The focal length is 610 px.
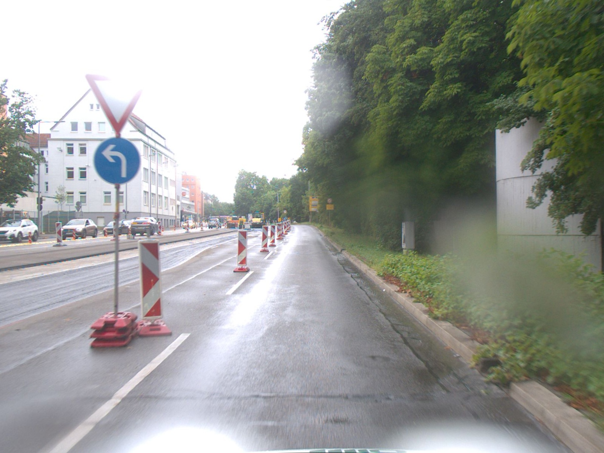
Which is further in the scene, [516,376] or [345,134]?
[345,134]

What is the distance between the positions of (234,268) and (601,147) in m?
13.0

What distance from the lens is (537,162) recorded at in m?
12.8

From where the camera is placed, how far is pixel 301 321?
31.3ft

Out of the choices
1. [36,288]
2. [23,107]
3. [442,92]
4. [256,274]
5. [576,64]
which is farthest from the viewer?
[23,107]

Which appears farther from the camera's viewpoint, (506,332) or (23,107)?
(23,107)

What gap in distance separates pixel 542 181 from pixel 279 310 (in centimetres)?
635

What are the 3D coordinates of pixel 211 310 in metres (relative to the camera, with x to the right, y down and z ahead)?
(-1.56, 1.40, 10.64)

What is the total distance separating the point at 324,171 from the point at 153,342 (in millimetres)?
45636

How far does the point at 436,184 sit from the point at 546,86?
1329 centimetres

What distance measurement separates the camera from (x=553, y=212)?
1331 cm

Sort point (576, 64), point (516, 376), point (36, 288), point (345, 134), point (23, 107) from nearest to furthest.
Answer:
point (516, 376) < point (576, 64) < point (36, 288) < point (345, 134) < point (23, 107)

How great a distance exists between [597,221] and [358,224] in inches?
1632

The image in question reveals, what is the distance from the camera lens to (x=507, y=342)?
21.5ft

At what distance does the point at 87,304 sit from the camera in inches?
455

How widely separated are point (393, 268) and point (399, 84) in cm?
892

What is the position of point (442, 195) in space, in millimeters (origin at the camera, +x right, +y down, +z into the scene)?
(5117, -1082, 22021)

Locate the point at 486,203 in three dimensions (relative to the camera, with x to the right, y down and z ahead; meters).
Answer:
(6.10, -0.73, 19.89)

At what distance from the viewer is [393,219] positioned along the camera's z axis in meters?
27.3

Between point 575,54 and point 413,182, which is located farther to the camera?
point 413,182

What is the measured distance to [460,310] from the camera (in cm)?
878

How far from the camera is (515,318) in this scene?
6.38 meters

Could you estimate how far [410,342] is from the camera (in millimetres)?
7841
